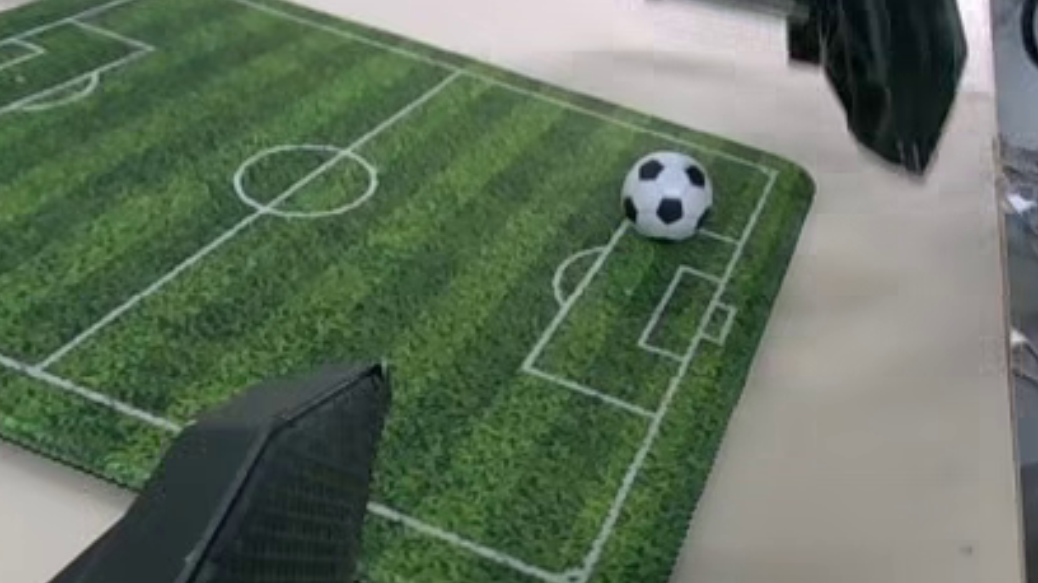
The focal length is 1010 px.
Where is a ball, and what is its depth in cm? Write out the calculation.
Pixel: (667, 197)
Opposite edges: (667, 151), (667, 240)
Size in pixels = 240 − 151 = 89 px
Physical size ≈ 2.3 cm
Distance from the camera = focal length × physical size ÷ size in pixels = 1010 × 2.3 ÷ 89 = 26.1 cm
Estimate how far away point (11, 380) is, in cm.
17.6
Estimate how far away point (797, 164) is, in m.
0.309
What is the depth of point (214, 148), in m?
0.251
